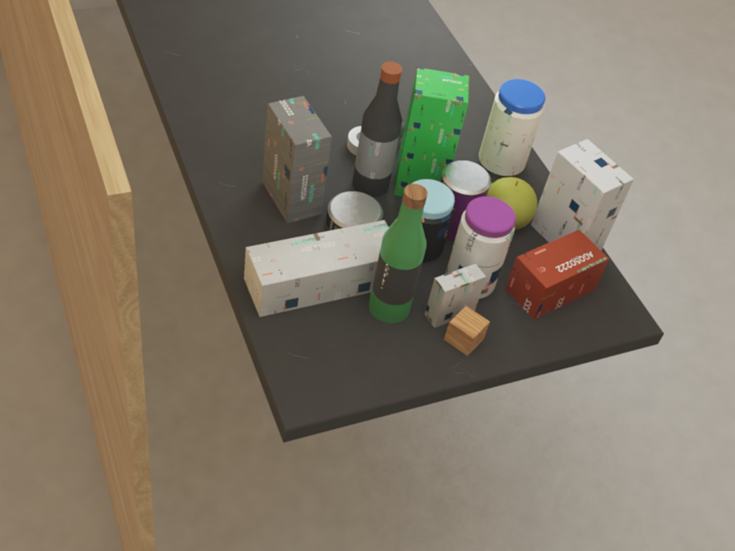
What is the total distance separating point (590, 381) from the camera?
219.2 cm

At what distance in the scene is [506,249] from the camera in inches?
54.23

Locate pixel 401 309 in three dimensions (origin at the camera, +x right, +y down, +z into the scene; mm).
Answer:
(48, 48, 1375)

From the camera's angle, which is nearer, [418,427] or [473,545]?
[473,545]

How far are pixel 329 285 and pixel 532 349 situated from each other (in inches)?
11.97

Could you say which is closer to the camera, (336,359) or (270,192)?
(336,359)

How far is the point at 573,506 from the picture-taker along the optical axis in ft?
6.478

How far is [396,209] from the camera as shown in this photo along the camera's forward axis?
1.549m

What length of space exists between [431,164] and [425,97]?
128mm

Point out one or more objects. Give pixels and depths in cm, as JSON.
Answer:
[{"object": "cube", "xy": [466, 331], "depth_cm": 134.8}, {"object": "box", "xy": [556, 273], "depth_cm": 140.1}]

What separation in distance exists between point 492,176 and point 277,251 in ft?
1.475

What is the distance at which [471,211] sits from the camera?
1.355m

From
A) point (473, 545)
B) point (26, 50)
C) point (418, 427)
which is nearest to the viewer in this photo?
point (26, 50)

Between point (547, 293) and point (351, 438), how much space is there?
29.52 inches

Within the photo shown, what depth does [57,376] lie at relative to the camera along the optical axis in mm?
2017

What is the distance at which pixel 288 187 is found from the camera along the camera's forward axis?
145.0 cm

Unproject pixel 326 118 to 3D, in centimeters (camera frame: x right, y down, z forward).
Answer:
(-6.9, -26.9, 167.4)

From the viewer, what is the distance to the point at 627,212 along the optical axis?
2.585m
